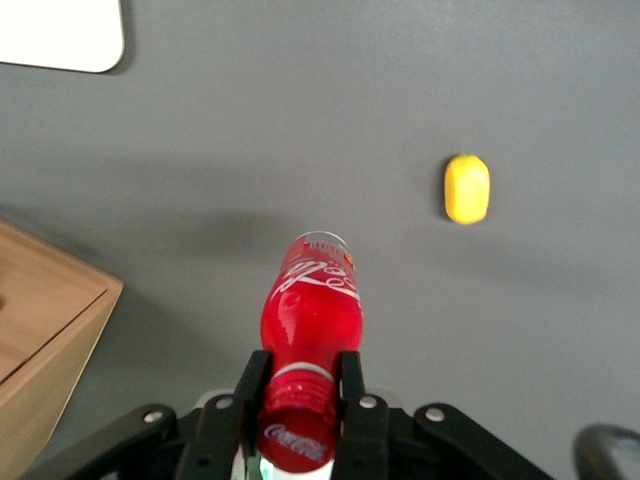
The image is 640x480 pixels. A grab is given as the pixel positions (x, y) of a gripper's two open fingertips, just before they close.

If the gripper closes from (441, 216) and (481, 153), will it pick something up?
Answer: Yes

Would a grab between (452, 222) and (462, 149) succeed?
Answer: Yes

